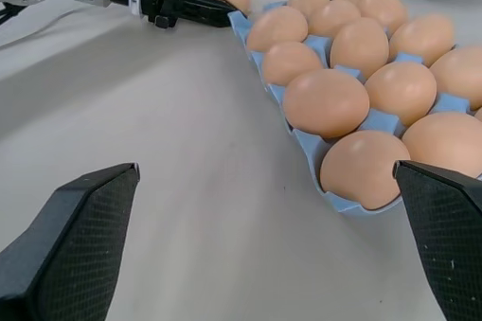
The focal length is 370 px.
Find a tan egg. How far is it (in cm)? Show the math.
Pixel: (356, 169)
Edge pixels: (351, 199), (380, 132)
Size in pixels = √((380 - 351)² + (199 - 132)²) = 73 px
Actual size ≈ 3.7 cm
Distance from the camera = focal length · actual size / size in pixels = 370 · 3.7 / 73 = 18.8 cm
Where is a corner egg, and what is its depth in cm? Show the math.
Pixel: (401, 88)
Edge pixels: (374, 73), (432, 105)
Size in pixels = √((432 - 374)² + (105 - 73)²) = 66 px
Actual size ≈ 3.9 cm
Distance from the camera = focal length · actual size / size in pixels = 370 · 3.9 / 66 = 21.9 cm
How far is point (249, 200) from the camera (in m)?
0.222
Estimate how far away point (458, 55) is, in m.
0.234
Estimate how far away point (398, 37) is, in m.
0.264
